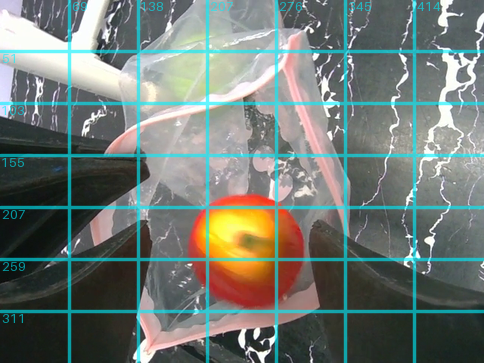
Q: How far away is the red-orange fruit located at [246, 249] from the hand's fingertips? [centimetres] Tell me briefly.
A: roughly 1.4 cm
